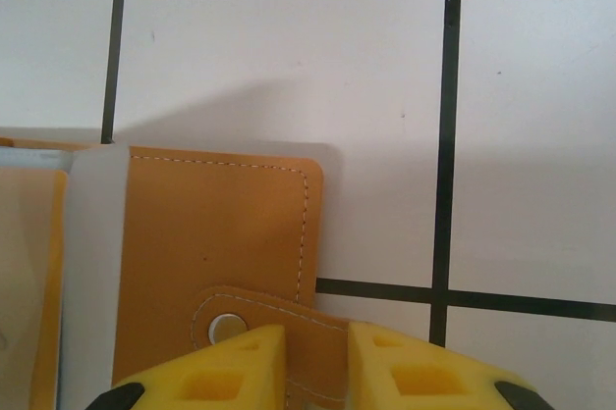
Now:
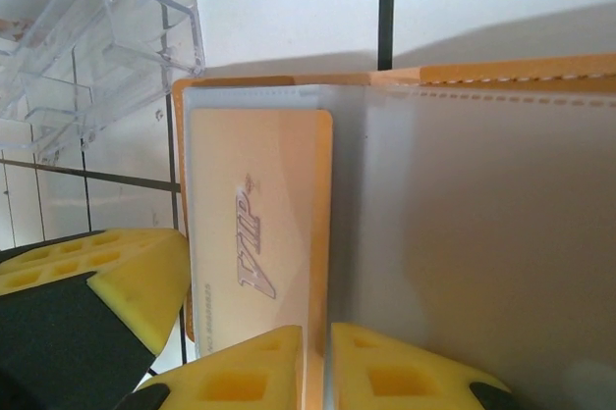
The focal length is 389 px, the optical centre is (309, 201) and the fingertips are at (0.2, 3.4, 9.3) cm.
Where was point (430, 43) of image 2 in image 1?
[151, 119]
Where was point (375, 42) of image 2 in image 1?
[100, 120]
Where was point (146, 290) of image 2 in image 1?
out of view
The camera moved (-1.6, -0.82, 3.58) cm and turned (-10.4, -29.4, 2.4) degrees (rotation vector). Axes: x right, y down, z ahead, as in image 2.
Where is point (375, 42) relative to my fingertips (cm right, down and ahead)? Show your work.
Same point in image 1: (100, 120)
Lens distortion: small
Without the rotation = (100, 120) rotated by (10.4, 29.4, -2.4) degrees = (309, 61)
Shift in x = 309 - 375 = -66 px
Pixels from centre = 309 - 309 = 0 px
Depth = (focal length * move right - pixels from centre * move ahead) / shift = (389 * (-1.6) - 0 * 3.58) / (-66) = (-622.4 - 0) / (-66) = -622.4 / (-66) = 9.4 cm
Right of the camera = (x - centre x) * depth / focal length = (375 - 309) * 9.4 / 389 = 1.6 cm
Down from the camera = (y - centre y) * depth / focal length = (42 - 201) * 9.4 / 389 = -3.8 cm
Offset = (right, down, depth) - fingertips = (1.6, -3.8, 9.4) - (0.2, 3.4, 9.3) = (1.4, -7.2, 0.1) cm
Between the fingers? no
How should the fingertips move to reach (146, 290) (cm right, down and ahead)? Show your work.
Same point in image 1: out of view, so can't triangulate
Estimated depth ≈ 12.7 cm
Right of the camera = (x - centre x) * depth / focal length = (146 - 309) * 12.7 / 389 = -5.3 cm
Down from the camera = (y - centre y) * depth / focal length = (290 - 201) * 12.7 / 389 = 2.9 cm
Offset = (right, down, depth) - fingertips = (-5.3, 2.9, 12.7) - (0.2, 3.4, 9.3) = (-5.5, -0.5, 3.4) cm
Between the fingers? no
